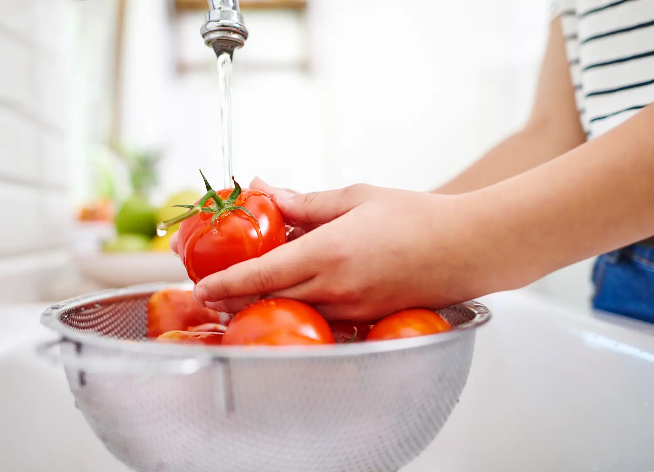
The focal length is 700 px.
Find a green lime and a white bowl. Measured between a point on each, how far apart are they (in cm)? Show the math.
Green lime: pixel (127, 244), depth ≈ 90.3 cm
White bowl: pixel (131, 267), depth ≈ 82.5 cm
Offset across the image ≈ 3.7 cm
Depth offset = 90.3 - 82.5 = 7.8 cm
Distance = √(offset across the image² + depth offset²) = √(3.7² + 7.8²) = 8.6 cm
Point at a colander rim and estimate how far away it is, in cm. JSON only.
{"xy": [236, 351], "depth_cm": 38.7}
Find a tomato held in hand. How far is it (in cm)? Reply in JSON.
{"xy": [226, 230], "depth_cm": 47.1}
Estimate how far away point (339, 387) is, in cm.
40.8
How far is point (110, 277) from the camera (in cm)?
83.5
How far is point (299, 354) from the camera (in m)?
0.390
